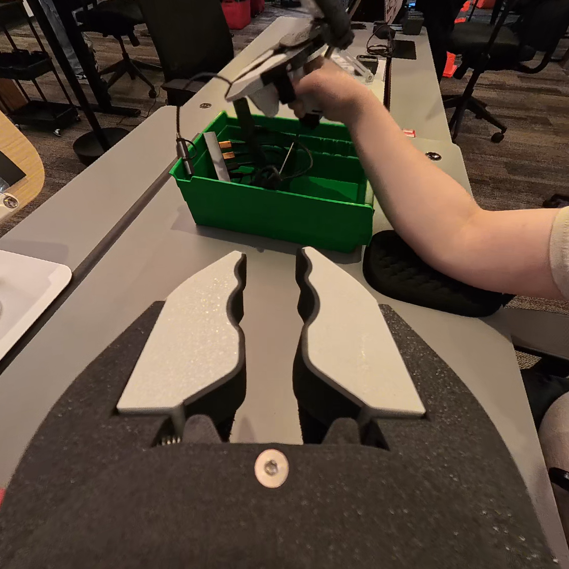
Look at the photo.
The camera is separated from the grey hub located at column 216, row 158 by 45.7 centimeters.
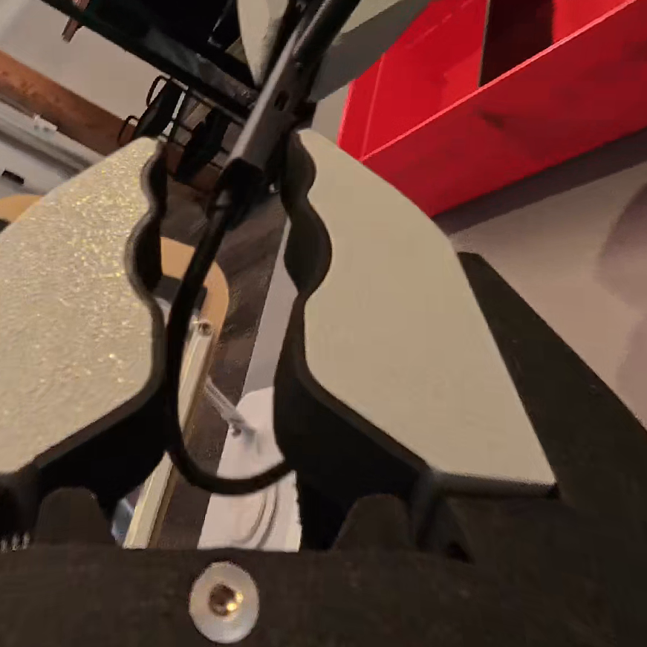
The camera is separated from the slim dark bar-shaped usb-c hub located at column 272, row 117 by 12.6 centimeters.
